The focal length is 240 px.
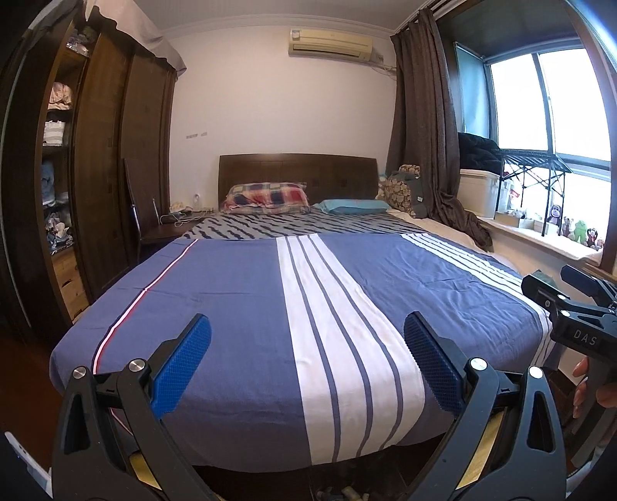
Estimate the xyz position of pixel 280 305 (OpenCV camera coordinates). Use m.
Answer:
(-0.065, 0.129, 0.529)

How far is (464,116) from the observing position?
152.8 cm

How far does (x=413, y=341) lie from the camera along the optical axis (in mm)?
95

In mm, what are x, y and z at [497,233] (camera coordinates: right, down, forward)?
(1131, -95, 1103)

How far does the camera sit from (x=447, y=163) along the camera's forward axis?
4.778 ft

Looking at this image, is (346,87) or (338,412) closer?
(338,412)

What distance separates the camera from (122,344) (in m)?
0.324

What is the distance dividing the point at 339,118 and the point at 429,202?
116.9 centimetres

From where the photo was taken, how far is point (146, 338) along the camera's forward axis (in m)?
0.360

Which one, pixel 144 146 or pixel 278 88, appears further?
pixel 278 88

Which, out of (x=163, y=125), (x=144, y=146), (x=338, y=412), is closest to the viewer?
(x=338, y=412)

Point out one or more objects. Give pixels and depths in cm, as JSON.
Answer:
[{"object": "striped bed", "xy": [239, 293], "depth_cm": 58.0}]

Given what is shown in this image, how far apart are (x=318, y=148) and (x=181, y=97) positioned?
1513 mm

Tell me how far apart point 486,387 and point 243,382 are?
34.1 centimetres

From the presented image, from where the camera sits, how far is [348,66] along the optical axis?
1862 millimetres

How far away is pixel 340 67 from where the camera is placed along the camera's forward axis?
186.2 centimetres

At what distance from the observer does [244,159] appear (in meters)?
1.982

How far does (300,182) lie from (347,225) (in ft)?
2.862
